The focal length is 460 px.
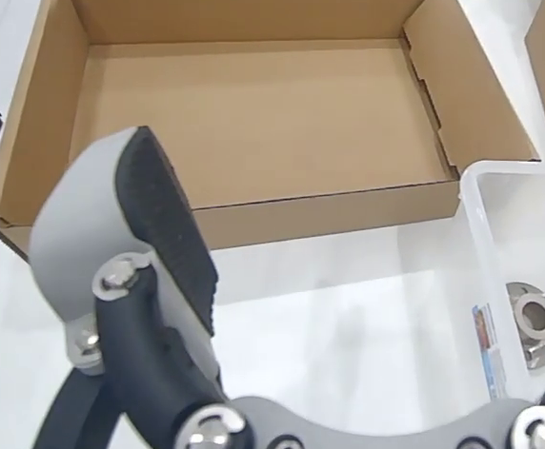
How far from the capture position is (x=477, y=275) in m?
0.234

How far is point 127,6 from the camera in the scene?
37.5 cm

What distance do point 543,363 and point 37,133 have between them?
352 mm

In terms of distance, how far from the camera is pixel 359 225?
32.1 cm

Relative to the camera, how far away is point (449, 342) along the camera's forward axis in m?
0.298

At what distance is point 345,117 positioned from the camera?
0.376 meters

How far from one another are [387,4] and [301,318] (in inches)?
11.24

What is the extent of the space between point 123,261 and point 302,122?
0.300 meters

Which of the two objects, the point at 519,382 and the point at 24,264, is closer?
the point at 519,382

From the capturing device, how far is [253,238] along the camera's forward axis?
12.42 inches

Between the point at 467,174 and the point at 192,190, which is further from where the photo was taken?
the point at 192,190

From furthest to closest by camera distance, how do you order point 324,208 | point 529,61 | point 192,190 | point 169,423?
point 529,61 > point 192,190 > point 324,208 > point 169,423

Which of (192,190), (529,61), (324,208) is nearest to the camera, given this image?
(324,208)

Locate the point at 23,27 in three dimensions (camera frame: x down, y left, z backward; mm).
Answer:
(-513, 652, -1232)

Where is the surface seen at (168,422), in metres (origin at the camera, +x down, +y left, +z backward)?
(0.029, 0.015, -0.077)

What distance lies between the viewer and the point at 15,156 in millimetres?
280

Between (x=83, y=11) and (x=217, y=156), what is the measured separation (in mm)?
167

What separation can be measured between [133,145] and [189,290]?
0.033 m

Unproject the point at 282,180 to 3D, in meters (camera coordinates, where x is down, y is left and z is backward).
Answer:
(-0.033, -0.008, -0.350)

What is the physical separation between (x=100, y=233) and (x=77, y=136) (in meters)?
0.301

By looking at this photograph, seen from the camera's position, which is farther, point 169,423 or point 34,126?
point 34,126

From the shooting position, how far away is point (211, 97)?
38.4 centimetres

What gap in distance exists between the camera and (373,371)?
0.291 metres
